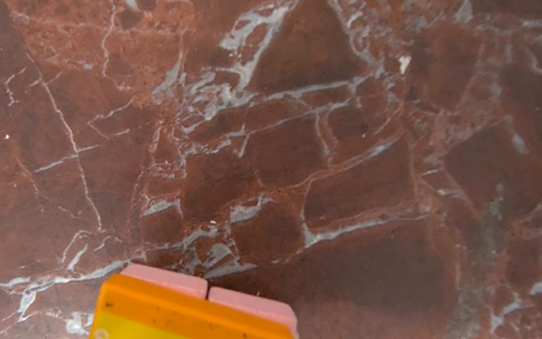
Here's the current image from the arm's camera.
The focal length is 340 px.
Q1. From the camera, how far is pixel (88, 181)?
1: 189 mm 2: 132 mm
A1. 2: 132 mm

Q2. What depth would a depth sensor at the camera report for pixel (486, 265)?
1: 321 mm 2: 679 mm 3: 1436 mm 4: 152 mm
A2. 4: 152 mm

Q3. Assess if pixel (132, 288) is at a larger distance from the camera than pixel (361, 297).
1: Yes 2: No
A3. 2: No

